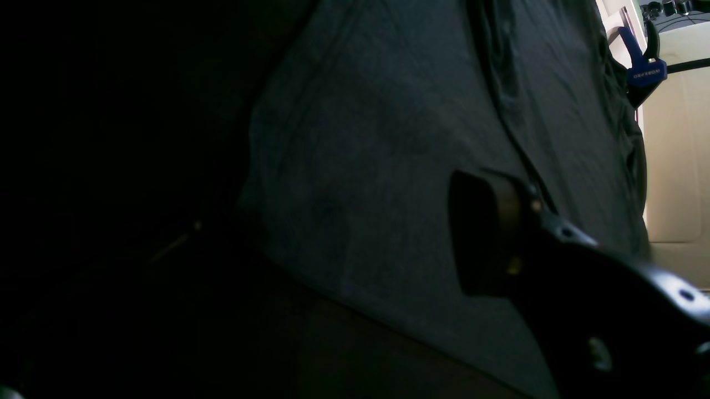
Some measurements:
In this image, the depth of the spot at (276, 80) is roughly 13.0 cm.
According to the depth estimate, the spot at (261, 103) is 12.5 cm from the camera.
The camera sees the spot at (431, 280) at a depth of 17.7 cm.
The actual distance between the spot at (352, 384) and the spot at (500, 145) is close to 20.5 cm.
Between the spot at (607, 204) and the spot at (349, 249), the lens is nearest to the spot at (349, 249).
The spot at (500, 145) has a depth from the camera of 24.5 cm.
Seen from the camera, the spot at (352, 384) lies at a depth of 14.0 cm.
